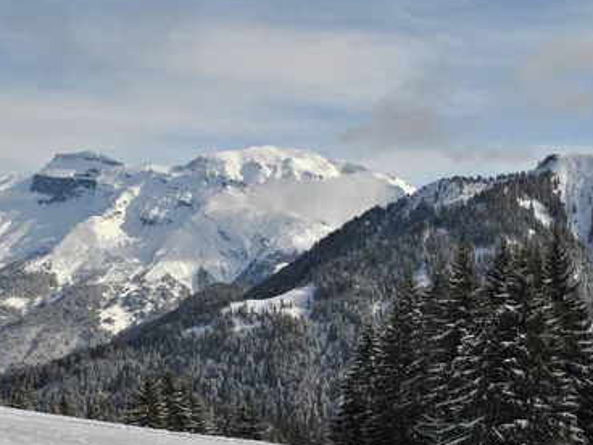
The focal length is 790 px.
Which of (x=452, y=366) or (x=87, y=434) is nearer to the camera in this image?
(x=87, y=434)

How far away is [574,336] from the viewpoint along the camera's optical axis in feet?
116

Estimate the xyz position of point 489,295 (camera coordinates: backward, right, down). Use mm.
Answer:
(-35432, 8697, 3319)

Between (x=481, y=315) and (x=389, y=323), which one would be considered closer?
(x=481, y=315)

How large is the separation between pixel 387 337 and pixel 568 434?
13.6m

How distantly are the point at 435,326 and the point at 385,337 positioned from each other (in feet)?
18.9

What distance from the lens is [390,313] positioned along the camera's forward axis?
150ft

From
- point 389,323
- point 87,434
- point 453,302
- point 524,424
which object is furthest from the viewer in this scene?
point 389,323

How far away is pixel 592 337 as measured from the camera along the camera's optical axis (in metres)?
35.8

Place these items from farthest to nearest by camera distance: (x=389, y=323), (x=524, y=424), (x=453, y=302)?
(x=389, y=323) → (x=453, y=302) → (x=524, y=424)

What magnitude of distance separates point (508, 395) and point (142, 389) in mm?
41167

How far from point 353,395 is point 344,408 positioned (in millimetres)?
1349

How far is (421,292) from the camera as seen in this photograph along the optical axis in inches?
1720

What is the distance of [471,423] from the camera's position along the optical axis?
31.8m

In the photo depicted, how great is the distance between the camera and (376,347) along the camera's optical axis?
44.8 m

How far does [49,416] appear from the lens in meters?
31.0

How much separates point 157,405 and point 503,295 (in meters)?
36.2

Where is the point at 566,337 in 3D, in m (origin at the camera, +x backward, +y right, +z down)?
(-35.04, 12.08, 5.16)

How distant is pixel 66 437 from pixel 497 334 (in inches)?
708

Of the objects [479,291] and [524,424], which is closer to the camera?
[524,424]

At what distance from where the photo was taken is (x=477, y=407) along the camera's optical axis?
3270cm

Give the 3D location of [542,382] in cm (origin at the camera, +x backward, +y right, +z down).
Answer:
(-3173, 995, 650)

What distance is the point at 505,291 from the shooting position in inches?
1322
